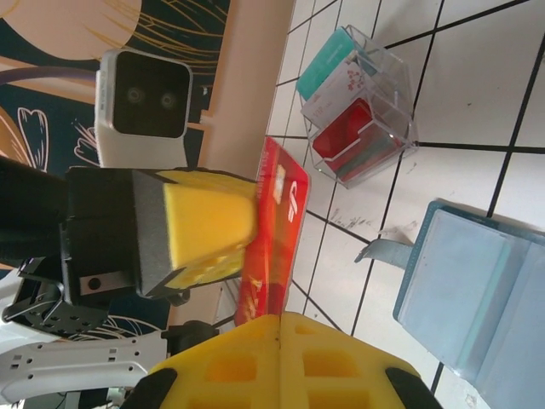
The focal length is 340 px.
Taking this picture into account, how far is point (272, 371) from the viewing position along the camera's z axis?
0.06 m

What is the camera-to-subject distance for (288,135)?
0.57 m

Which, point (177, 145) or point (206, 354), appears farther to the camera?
point (177, 145)

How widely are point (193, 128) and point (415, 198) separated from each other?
1.736 feet

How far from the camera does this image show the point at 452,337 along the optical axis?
0.731 feet

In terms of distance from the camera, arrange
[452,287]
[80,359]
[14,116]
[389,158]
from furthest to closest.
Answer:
[14,116] → [80,359] → [389,158] → [452,287]

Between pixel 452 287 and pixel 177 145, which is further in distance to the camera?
pixel 452 287

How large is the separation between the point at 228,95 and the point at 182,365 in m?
0.70

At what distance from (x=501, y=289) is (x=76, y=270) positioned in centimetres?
23.3

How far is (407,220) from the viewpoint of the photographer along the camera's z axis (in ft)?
0.95

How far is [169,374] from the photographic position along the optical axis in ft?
0.20

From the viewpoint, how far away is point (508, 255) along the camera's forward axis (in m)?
0.20

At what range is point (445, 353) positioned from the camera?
0.23 metres

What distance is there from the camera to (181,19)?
0.66 meters

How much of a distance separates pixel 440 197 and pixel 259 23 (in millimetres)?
600

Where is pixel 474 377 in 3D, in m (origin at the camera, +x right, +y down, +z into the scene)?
(0.127, 0.106, 0.209)

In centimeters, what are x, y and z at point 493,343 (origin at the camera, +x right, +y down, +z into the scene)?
(13.2, 8.1, 19.8)

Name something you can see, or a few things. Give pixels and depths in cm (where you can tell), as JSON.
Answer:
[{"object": "red credit card", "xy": [274, 234], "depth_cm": 11.2}, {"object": "teal card", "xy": [326, 64], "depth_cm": 33.6}, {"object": "clear plastic box", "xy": [361, 110]}]
